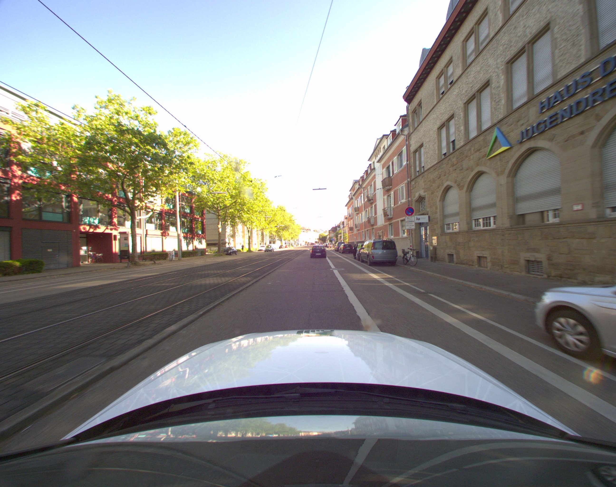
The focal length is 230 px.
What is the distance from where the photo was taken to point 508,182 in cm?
962

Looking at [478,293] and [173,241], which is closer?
[478,293]

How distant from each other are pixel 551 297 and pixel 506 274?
7.48 m

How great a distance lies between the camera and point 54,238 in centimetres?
1809

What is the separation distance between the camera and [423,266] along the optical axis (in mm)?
13452

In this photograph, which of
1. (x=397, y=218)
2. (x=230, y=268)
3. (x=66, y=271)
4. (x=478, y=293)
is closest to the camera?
(x=478, y=293)

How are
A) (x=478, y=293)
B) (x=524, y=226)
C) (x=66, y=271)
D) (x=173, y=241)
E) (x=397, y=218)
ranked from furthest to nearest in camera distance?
(x=173, y=241), (x=397, y=218), (x=66, y=271), (x=524, y=226), (x=478, y=293)

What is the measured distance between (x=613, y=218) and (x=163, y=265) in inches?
1022

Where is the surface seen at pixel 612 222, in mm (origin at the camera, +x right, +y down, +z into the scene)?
(8139, -518, 6254)

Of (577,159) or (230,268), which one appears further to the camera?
(230,268)

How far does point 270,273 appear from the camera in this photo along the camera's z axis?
11936mm

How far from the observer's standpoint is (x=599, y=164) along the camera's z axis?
665 centimetres

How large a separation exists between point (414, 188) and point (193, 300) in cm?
1809

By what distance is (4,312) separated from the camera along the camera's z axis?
5212 millimetres

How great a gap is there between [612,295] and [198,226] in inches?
1824

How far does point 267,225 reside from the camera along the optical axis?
66854mm

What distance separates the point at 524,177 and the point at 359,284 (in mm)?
7863

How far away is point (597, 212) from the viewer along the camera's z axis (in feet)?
21.9

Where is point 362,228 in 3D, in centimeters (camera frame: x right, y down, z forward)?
(887, -234, 4061)

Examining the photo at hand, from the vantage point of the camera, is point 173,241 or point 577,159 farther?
point 173,241

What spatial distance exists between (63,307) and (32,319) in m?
1.00

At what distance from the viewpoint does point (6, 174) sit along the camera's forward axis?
1540 centimetres

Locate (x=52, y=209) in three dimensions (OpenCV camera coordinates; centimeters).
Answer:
(-2193, -270, 1949)
